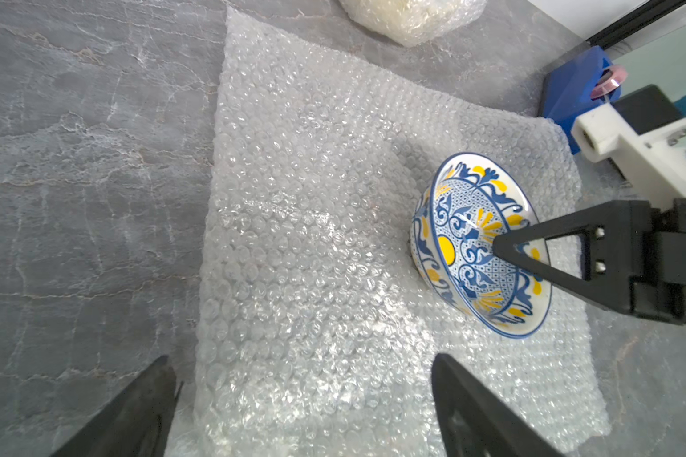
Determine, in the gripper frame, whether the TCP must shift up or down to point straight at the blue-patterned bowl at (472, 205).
down
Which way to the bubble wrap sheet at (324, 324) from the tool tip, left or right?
right
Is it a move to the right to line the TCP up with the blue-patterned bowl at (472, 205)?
yes
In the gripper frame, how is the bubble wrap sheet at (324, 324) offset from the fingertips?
right by 1.4 cm, down by 7.0 cm, forward by 7.3 cm
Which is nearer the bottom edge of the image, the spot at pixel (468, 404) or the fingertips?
the spot at pixel (468, 404)
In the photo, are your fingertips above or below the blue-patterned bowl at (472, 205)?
below
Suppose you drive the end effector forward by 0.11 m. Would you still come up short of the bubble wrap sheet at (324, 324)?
no
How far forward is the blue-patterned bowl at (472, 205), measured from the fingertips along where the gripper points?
about 14.9 cm
